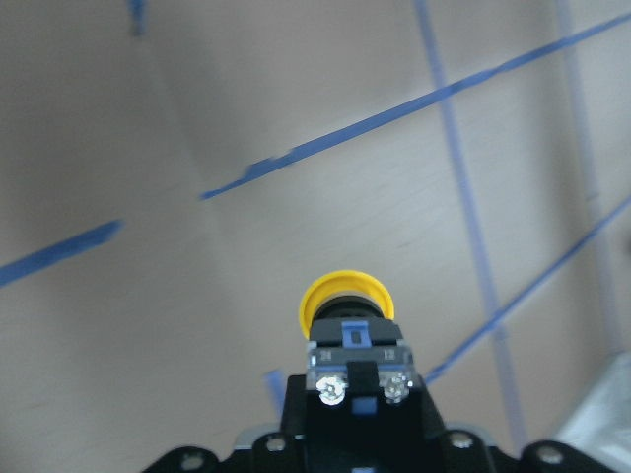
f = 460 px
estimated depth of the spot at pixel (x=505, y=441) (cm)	48.4
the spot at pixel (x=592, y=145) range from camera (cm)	55.0
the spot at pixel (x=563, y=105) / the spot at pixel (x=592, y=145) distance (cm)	7.6
